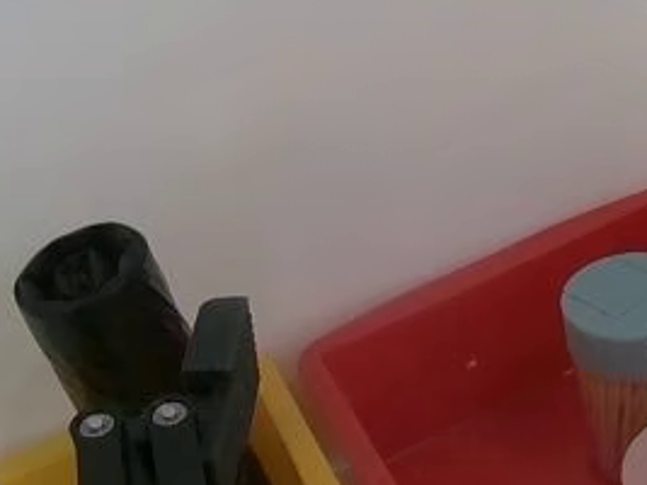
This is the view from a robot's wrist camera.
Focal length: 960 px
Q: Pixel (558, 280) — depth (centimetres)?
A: About 41.1 cm.
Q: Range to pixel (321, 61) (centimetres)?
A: Depth: 35.5 cm.
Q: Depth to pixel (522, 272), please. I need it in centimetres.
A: Somewhere near 40.4 cm.
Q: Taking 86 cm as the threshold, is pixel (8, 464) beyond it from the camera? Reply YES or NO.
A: NO
